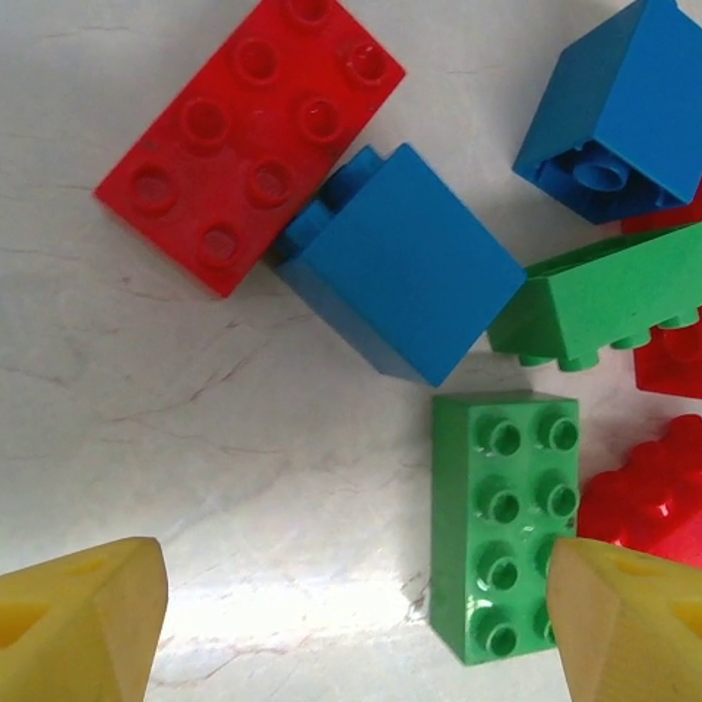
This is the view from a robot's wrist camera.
If the camera pans left, will the long green brick at column 505, row 446 drift toward the middle of the frame? Format: JSON
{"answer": "no"}

Is this statement false or true: the long green brick at column 505, row 446 is not to the right of the small blue studded plastic brick at column 639, row 94? Format: JSON
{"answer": "true"}

Is less or more of the small blue studded plastic brick at column 639, row 94 found on the photo's right half than on its left half? Format: JSON
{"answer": "more"}

If objects were handed over in order from the top of the image to the bottom, which of the small blue studded plastic brick at column 639, row 94 or the long green brick at column 505, row 446 would be handed over last? Format: JSON
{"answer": "the long green brick"}

